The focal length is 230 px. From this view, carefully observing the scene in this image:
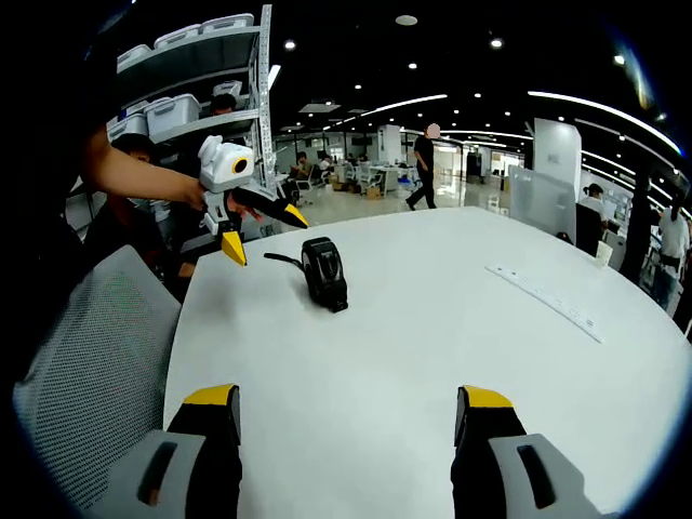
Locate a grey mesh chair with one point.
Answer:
(88, 358)

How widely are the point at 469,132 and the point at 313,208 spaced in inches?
178.54

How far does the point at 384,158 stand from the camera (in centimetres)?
528.5

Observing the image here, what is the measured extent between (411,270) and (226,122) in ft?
3.143

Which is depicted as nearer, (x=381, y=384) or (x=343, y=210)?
(x=381, y=384)

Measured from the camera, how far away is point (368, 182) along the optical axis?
4.803 meters

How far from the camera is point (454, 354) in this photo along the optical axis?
0.772 feet

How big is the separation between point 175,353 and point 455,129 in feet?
21.455

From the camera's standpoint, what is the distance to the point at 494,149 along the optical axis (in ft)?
14.233

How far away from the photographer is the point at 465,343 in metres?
0.248

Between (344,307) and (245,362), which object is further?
(344,307)

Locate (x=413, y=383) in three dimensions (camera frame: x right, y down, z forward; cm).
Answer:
(6.5, 10.9, 20.7)

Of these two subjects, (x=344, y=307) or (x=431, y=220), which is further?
(x=431, y=220)

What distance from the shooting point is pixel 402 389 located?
7.97 inches

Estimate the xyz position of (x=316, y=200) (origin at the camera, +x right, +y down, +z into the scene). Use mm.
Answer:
(-688, -1585, 4600)

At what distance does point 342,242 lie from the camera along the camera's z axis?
1.807 ft

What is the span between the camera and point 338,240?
564mm

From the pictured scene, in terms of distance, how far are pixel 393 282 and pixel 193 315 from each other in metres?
0.346
